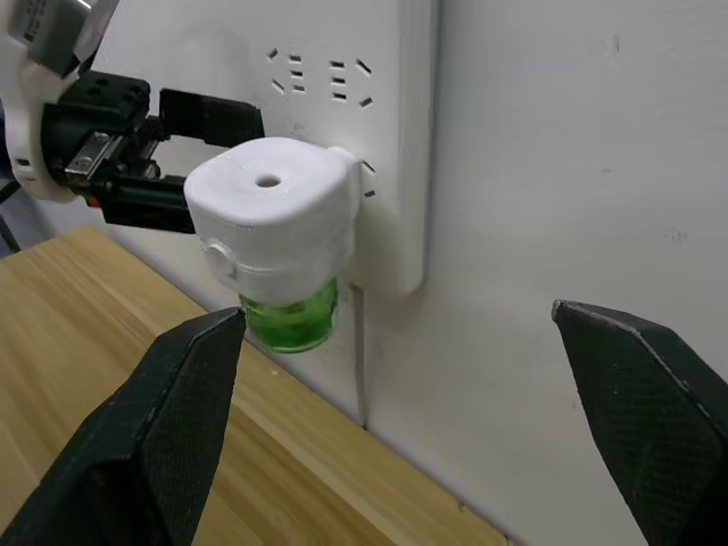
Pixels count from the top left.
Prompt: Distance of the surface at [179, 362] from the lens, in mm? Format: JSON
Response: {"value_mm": 71}

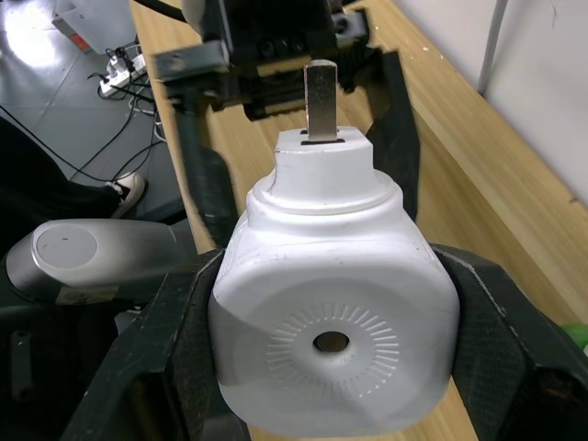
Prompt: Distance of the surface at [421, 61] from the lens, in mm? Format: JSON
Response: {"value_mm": 355}

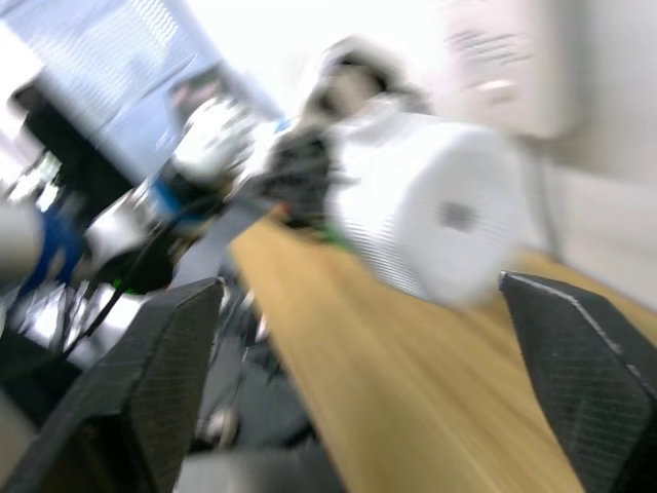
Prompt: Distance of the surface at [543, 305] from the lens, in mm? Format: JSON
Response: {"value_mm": 85}

